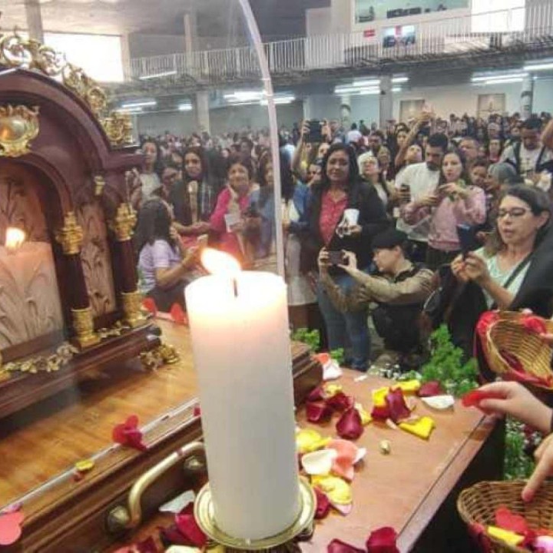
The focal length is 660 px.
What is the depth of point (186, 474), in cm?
138.5
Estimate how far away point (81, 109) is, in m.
1.492
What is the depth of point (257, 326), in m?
0.861
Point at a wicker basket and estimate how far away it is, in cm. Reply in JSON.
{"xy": [522, 349], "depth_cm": 195.0}
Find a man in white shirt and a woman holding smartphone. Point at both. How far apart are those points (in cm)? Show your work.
Man in white shirt: at (420, 189), depth ≈ 396.5 cm
Woman holding smartphone: at (338, 232), depth ≈ 305.9 cm
Offset across the image ≈ 69.1 cm
Depth offset = 396.5 - 305.9 = 90.6 cm
Distance = √(offset across the image² + depth offset²) = √(69.1² + 90.6²) = 113.9 cm
